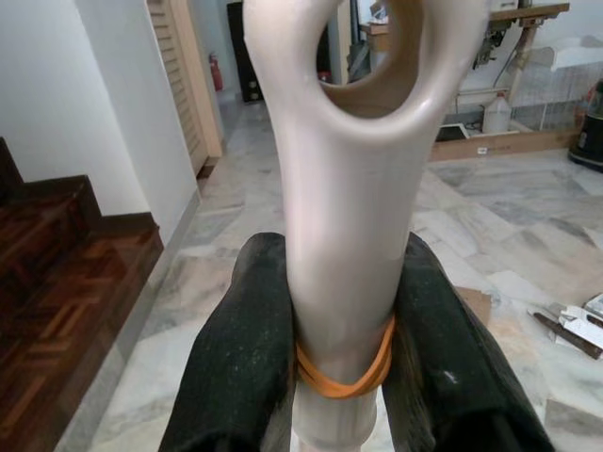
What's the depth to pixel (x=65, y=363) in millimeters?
877 millimeters
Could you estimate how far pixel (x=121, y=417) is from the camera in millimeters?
933 millimeters
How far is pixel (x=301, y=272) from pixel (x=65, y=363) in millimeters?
1030 millimeters
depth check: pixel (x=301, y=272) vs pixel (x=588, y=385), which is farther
pixel (x=588, y=385)
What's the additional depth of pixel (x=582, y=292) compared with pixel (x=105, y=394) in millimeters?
174 millimeters
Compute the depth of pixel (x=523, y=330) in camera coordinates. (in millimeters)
1044 millimeters
